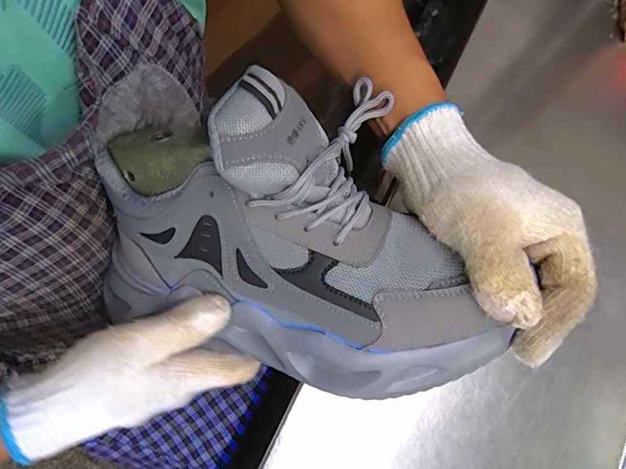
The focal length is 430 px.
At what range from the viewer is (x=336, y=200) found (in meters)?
0.259

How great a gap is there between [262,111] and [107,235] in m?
0.159

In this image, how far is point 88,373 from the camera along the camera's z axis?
0.255 meters

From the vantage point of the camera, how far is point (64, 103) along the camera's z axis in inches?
9.14

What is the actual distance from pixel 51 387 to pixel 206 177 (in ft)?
0.525

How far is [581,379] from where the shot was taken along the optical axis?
13.58 inches

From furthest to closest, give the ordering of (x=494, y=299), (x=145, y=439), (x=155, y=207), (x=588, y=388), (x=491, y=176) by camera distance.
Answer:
(x=145, y=439), (x=588, y=388), (x=155, y=207), (x=491, y=176), (x=494, y=299)

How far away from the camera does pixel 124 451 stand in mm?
452

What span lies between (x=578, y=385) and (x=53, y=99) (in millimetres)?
408

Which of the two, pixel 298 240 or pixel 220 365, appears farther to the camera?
pixel 220 365

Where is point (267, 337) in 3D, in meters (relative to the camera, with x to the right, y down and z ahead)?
(-0.030, 0.066, 0.277)

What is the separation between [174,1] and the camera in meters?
0.266

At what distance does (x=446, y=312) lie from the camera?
244 millimetres

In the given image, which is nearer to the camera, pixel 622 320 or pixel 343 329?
pixel 343 329

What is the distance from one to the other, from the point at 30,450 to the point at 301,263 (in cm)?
20.1

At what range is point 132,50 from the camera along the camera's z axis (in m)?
0.244

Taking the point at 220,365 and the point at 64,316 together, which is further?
the point at 64,316

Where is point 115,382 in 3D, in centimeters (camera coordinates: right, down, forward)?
(-12.0, 9.0, 25.7)

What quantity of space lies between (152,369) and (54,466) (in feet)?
2.925

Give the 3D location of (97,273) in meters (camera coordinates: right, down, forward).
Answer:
(-0.165, 0.030, 0.324)

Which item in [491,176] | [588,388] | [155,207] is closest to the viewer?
[491,176]

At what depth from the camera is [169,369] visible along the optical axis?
0.276m

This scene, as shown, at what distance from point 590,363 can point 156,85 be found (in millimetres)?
383
